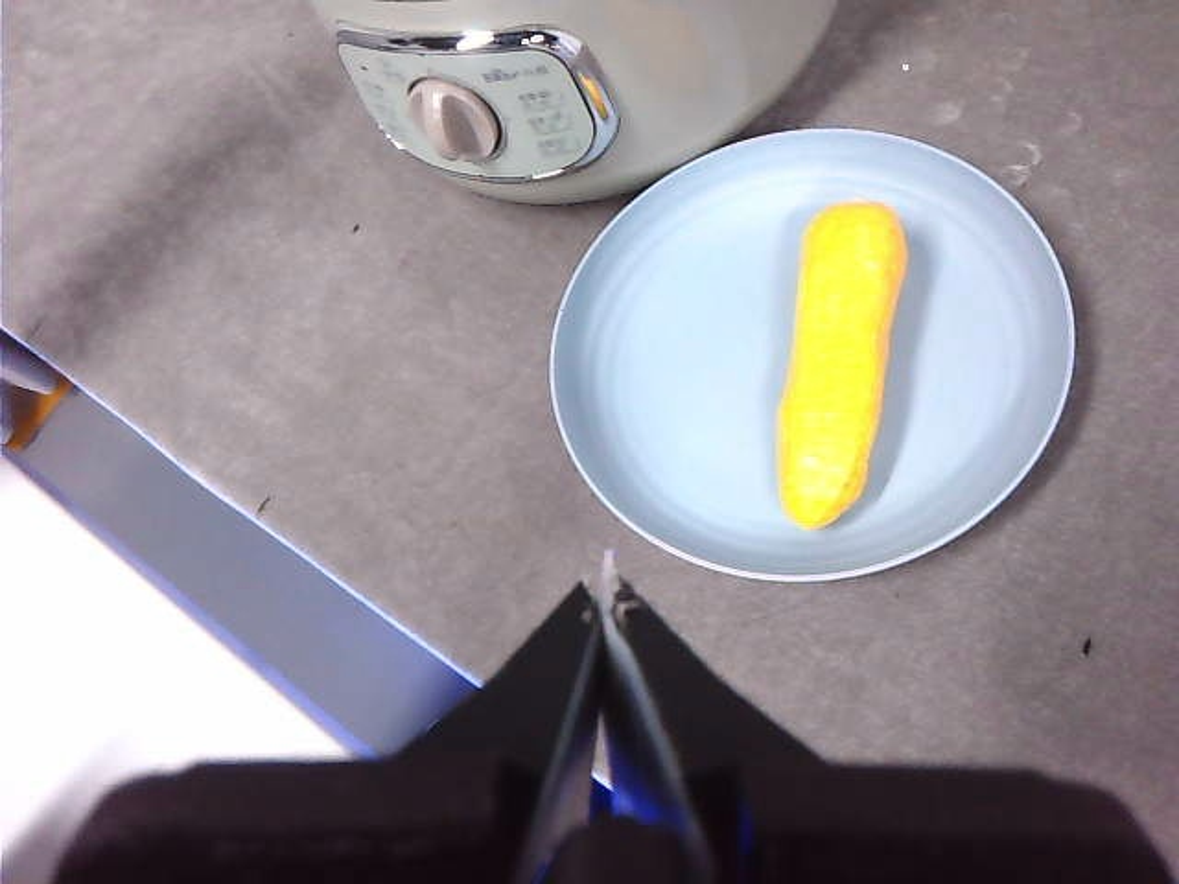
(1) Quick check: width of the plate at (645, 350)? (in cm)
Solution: Best guess: 19.8 centimetres.
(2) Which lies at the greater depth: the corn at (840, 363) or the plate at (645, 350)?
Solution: The plate, I'd say.
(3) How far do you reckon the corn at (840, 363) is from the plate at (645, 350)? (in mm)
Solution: approx 90 millimetres
